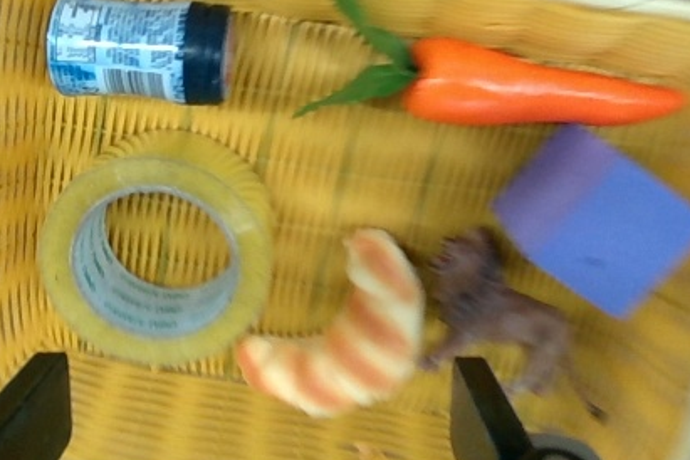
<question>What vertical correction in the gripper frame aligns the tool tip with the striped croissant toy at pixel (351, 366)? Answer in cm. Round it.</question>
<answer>down by 8 cm</answer>
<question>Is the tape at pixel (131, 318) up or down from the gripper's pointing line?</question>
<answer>down</answer>
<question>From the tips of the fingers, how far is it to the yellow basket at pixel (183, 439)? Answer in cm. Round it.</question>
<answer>about 23 cm</answer>
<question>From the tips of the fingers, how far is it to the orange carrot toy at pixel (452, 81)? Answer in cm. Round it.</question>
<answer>about 18 cm</answer>
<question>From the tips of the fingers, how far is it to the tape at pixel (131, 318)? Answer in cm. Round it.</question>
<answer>about 19 cm</answer>
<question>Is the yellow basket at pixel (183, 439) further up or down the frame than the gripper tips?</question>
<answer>down</answer>
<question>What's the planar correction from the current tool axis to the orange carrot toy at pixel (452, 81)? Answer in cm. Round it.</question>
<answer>right by 8 cm, up by 7 cm</answer>
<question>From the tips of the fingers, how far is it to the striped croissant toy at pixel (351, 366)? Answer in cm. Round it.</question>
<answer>about 20 cm</answer>
